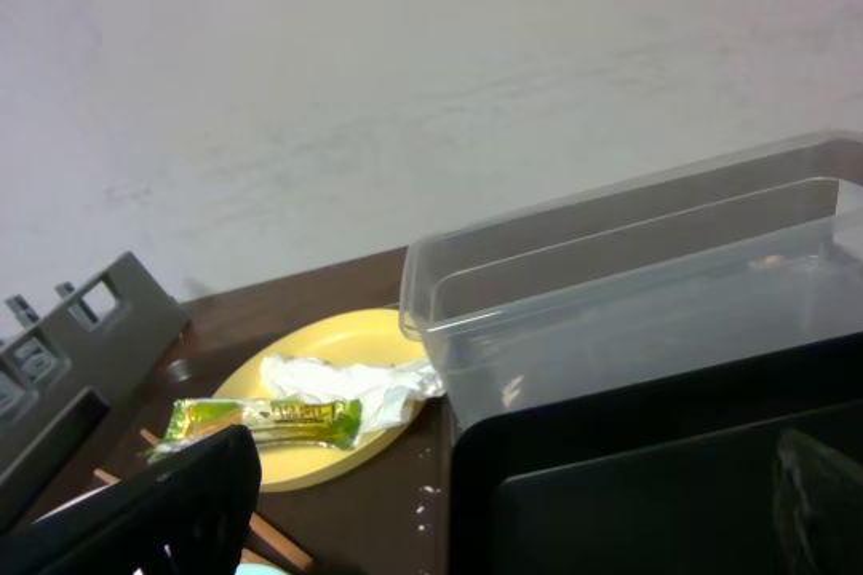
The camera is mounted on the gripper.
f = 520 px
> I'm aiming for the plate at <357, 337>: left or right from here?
left
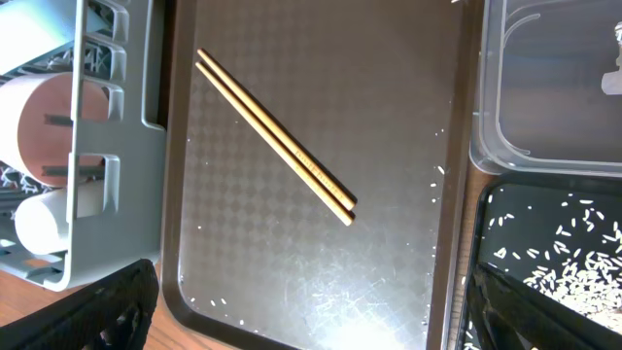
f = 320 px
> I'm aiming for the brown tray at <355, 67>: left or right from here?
right
